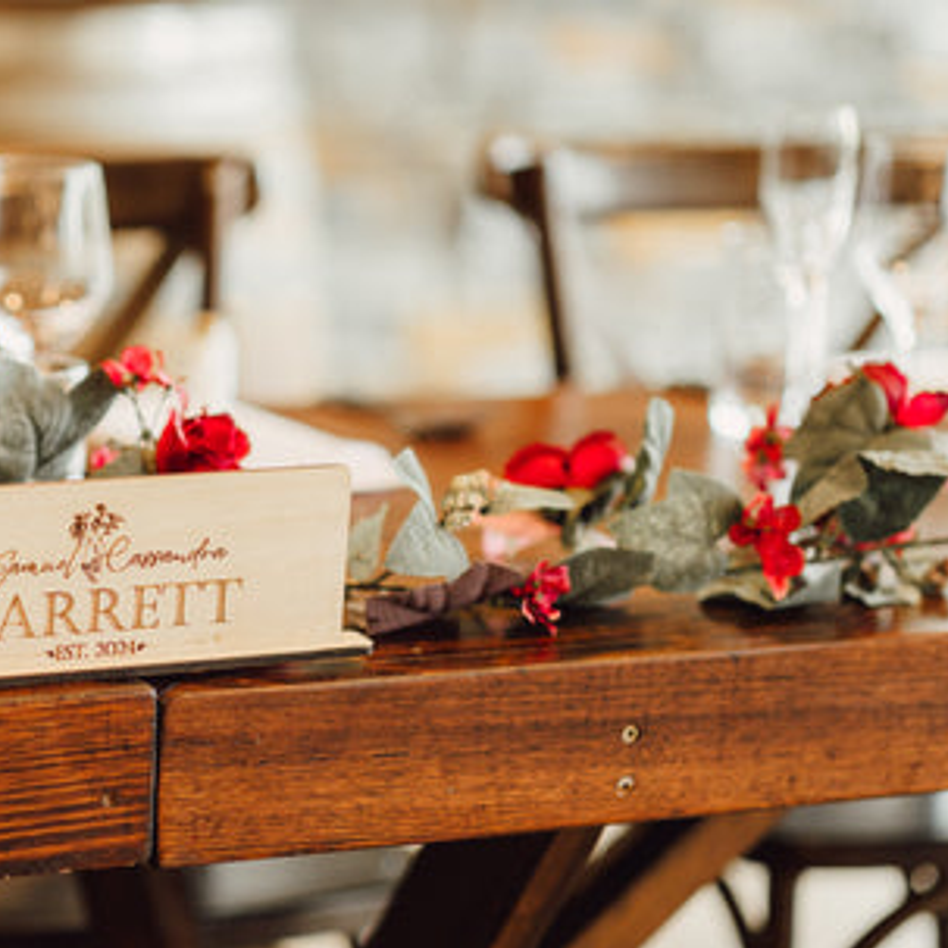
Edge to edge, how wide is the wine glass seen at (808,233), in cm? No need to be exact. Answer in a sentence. The width across the wine glass seen at (808,233) works out to 6 centimetres.
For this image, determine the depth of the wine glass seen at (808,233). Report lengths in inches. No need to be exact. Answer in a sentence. The range from the camera to the wine glass seen at (808,233) is 92 inches.
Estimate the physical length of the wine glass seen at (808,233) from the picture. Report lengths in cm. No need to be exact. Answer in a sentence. The overall length of the wine glass seen at (808,233) works out to 22 centimetres.
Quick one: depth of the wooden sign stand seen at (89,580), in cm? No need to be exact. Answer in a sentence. The wooden sign stand seen at (89,580) lies at roughly 157 centimetres from the camera.
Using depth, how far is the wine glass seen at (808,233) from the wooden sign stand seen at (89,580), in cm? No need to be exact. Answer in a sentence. Measured point to point, the wine glass seen at (808,233) and the wooden sign stand seen at (89,580) are 93 centimetres apart.
